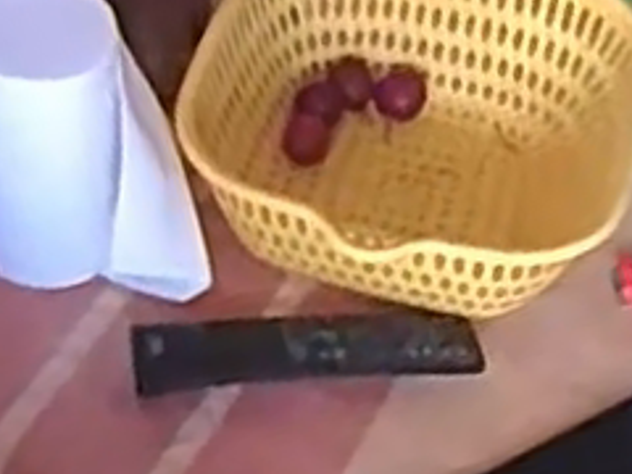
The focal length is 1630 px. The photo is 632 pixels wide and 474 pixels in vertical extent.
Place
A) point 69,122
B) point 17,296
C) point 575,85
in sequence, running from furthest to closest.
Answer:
point 575,85 > point 17,296 > point 69,122

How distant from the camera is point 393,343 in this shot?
0.695m

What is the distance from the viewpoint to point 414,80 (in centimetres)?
80.6

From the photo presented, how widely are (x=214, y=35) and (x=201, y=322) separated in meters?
0.129

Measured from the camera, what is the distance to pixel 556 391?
27.69 inches

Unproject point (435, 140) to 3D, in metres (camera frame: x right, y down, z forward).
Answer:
(0.059, -0.047, 0.798)

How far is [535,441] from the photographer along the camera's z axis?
26.99 inches

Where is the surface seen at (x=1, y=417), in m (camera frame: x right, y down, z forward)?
(-0.130, 0.075, 0.672)

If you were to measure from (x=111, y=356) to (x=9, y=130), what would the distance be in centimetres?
11.0

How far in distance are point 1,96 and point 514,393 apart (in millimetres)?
250

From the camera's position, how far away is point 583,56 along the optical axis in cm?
77.9

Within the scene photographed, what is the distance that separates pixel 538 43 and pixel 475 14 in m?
0.033

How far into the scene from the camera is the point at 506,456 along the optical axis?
0.676 metres

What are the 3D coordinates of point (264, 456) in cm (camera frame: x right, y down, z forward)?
(-2.1, 8.9, 66.2)

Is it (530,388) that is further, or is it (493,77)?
(493,77)

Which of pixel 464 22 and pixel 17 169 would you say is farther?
pixel 464 22

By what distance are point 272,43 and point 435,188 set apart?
108 mm

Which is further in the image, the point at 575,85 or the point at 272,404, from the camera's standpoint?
the point at 575,85

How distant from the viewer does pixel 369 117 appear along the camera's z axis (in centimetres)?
79.6

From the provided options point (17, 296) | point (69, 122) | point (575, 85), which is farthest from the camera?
point (575, 85)

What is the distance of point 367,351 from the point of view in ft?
2.266

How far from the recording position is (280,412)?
67.3 cm

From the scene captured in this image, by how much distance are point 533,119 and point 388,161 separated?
7.6 centimetres
